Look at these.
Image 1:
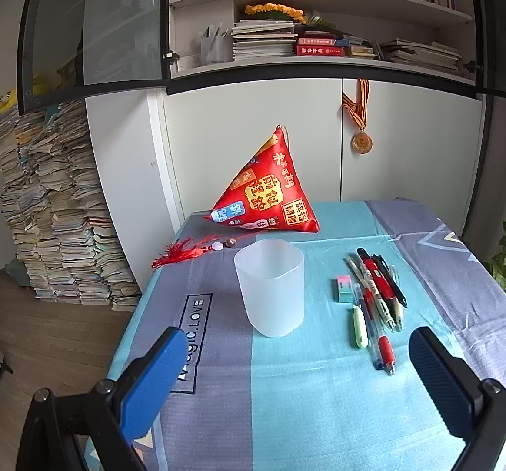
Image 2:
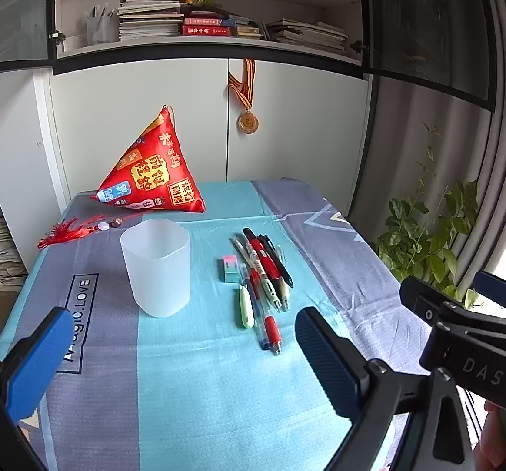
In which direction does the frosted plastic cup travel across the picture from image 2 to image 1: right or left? right
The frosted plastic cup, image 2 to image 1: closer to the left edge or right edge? right edge
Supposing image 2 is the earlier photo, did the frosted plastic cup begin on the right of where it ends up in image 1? no
